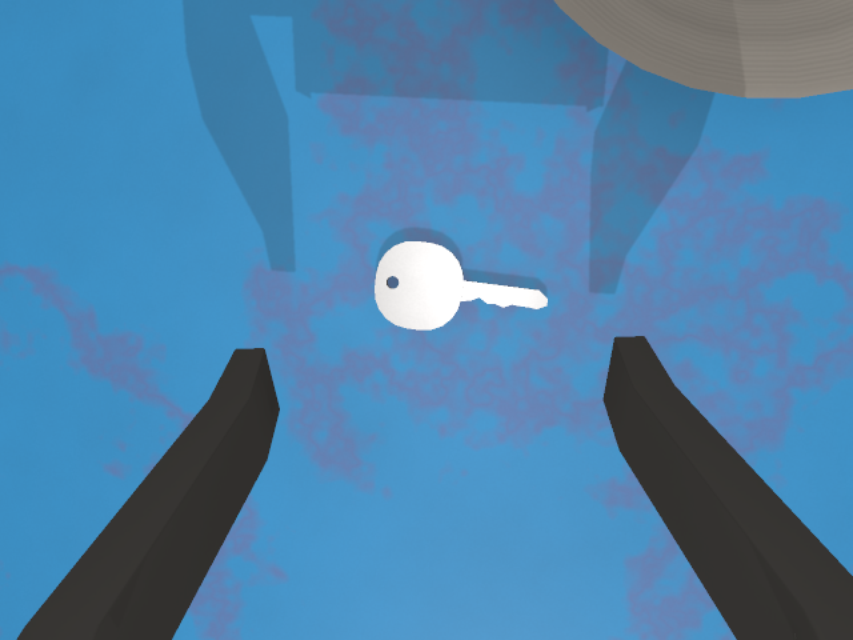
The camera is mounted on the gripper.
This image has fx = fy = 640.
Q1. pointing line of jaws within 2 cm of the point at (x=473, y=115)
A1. no

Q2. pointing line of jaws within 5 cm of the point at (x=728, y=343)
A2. no

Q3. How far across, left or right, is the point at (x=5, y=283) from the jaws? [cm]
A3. left 15 cm

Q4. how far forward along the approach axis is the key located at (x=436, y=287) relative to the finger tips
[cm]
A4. around 4 cm

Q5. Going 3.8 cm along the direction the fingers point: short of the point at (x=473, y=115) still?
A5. yes

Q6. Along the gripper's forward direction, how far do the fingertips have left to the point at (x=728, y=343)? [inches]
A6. around 1 in

